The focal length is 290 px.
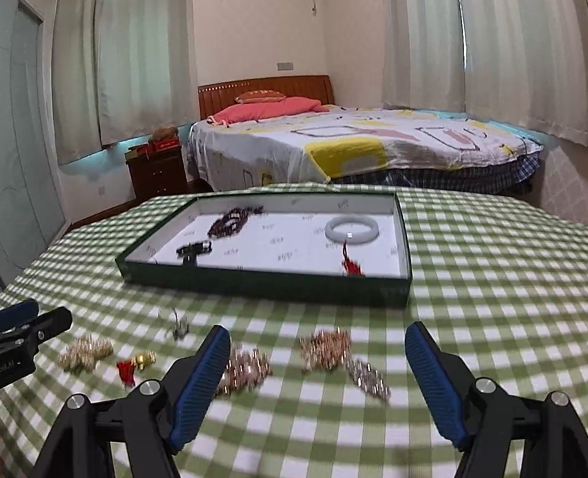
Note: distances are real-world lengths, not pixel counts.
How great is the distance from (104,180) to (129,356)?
8.333 ft

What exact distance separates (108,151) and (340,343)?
2.620 meters

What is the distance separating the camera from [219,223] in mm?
416

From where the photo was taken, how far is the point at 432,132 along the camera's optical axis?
0.932 metres

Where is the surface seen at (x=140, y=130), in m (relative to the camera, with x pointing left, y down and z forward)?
(1.320, -0.930, 2.051)

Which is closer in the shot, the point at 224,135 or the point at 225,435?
the point at 225,435

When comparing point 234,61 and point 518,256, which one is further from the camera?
point 234,61

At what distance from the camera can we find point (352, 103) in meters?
2.540

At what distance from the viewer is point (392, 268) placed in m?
0.284

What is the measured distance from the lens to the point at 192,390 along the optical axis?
0.074m

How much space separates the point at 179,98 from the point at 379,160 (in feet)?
6.955

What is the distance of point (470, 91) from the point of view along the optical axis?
1361mm

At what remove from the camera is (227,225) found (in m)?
0.425

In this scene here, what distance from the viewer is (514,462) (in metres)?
0.087

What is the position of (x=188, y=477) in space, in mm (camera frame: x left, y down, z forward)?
(66, 138, 115)

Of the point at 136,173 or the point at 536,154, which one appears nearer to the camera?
the point at 536,154

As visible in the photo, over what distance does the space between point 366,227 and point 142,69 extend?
2483mm
